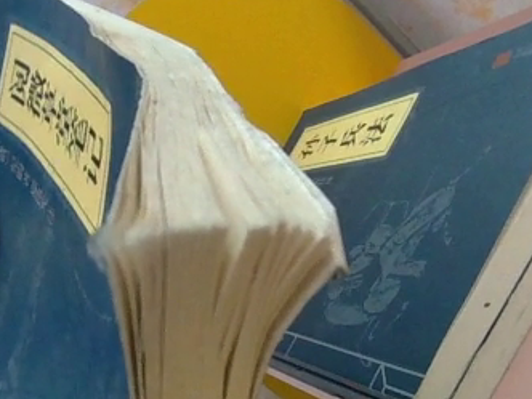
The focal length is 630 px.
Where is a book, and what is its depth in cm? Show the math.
Location: (465, 170)
Opposite edges: (322, 386), (529, 23)
Size in the image = sqrt((529 - 322)**2 + (386 - 23)**2) = 418 px
Physical size ~ 13.5 cm
Depth = focal length * physical size / size in the image = 630 * 13.5 / 418 = 20.3 cm
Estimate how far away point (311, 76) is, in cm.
34.8
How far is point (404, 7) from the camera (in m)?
0.761
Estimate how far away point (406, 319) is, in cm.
17.2
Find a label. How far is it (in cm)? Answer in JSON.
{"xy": [52, 106], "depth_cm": 16.2}
